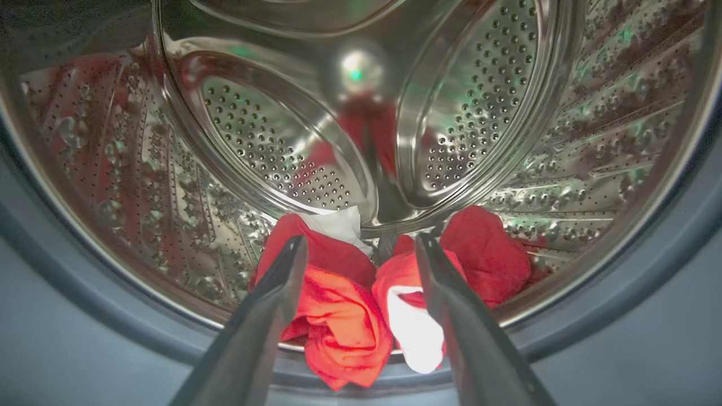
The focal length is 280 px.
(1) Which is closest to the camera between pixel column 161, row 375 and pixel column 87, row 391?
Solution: pixel column 87, row 391
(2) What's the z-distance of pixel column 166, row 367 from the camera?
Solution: 0.164 m
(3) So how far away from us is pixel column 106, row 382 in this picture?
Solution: 0.143 m
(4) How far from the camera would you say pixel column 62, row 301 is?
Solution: 0.146 m
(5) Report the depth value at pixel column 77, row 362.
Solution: 0.137 m
